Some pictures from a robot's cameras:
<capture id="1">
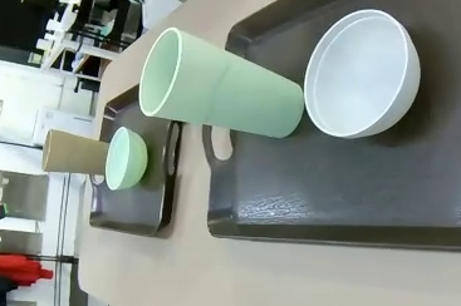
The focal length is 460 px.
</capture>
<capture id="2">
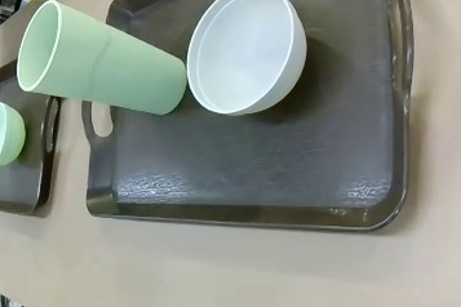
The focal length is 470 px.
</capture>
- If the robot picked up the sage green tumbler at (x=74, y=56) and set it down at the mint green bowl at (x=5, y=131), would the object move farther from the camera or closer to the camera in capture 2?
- farther
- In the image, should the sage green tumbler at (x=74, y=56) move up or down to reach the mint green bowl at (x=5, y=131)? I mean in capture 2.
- down
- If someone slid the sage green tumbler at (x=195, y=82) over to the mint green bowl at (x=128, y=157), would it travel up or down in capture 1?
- down
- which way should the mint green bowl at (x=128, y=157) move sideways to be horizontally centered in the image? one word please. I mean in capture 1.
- right
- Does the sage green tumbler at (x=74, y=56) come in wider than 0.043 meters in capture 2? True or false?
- true
